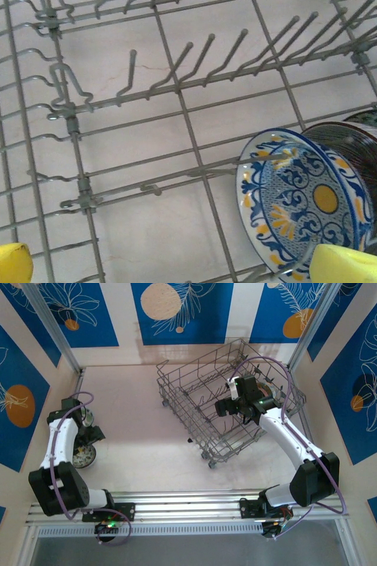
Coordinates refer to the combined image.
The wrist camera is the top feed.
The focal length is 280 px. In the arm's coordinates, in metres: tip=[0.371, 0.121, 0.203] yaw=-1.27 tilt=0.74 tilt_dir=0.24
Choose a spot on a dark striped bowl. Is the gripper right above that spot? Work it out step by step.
Dark striped bowl: at (376, 158)
Spot straight below the gripper: (160, 244)
Gap right in the picture ≈ 0.130 m
Gap up in the picture ≈ 0.054 m
Picture right, in the arm's axes = (cos(yaw), sin(yaw)) = (cos(-1.27), sin(-1.27)) = (0.296, -0.955)
Picture up, in the arm's axes = (-sin(yaw), cos(yaw)) = (0.955, 0.296)
Move = gap right × picture right + gap up × picture up = 0.130 × (0.296, -0.955) + 0.054 × (0.955, 0.296) = (0.090, -0.108) m
Goal = tip + move = (0.371, 0.121) + (0.090, -0.108) = (0.461, 0.013) m
Length of the move = √(0.090² + (-0.108)²) = 0.141 m
Lined up (within 0.02 m)? 0.141 ≥ 0.02, so no
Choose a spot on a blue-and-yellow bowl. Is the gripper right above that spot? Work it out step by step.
Blue-and-yellow bowl: at (304, 201)
Spot straight below the gripper: (160, 244)
Gap right in the picture ≈ 0.125 m
Gap up in the picture ≈ 0.038 m
Picture right, in the arm's axes = (cos(yaw), sin(yaw)) = (cos(-1.27), sin(-1.27)) = (0.296, -0.955)
Picture up, in the arm's axes = (-sin(yaw), cos(yaw)) = (0.955, 0.296)
Move = gap right × picture right + gap up × picture up = 0.125 × (0.296, -0.955) + 0.038 × (0.955, 0.296) = (0.073, -0.108) m
Goal = tip + move = (0.371, 0.121) + (0.073, -0.108) = (0.444, 0.013) m
Length of the move = √(0.073² + (-0.108)²) = 0.130 m
Lined up (within 0.02 m)? 0.130 ≥ 0.02, so no
